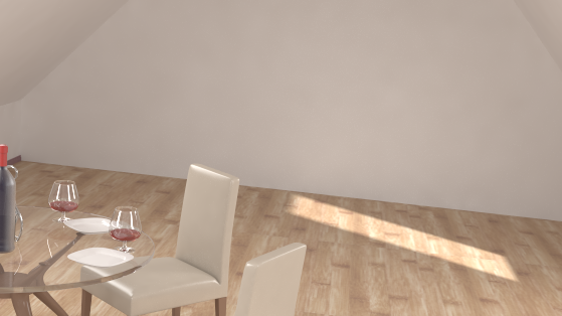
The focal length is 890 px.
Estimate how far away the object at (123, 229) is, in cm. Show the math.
Opposite edges: (125, 206), (126, 252)
True span ≈ 19.7 cm
Span in pixels = √((126 − 125)² + (252 − 206)²) = 46 px
Distance from the camera = focal length × true span / span in pixels = 890 × 19.7 / 46 = 381.2 cm
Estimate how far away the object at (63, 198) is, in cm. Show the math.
Opposite edges: (62, 180), (62, 222)
True span ≈ 19.8 cm
Span in pixels = 222 − 180 = 42 px
Distance from the camera = focal length × true span / span in pixels = 890 × 19.8 / 42 = 419.6 cm
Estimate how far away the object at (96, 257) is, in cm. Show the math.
Opposite edges: (68, 255), (132, 259)
True span ≈ 26.3 cm
Span in pixels = √((132 − 68)² + (259 − 255)²) = 64 px
Distance from the camera = focal length × true span / span in pixels = 890 × 26.3 / 64 = 365.7 cm
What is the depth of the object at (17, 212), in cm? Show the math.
Opposite edges: (9, 164), (18, 240)
True span ≈ 32.2 cm
Span in pixels = √((18 − 9)² + (240 − 164)²) = 77 px
Distance from the camera = focal length × true span / span in pixels = 890 × 32.2 / 77 = 372.2 cm
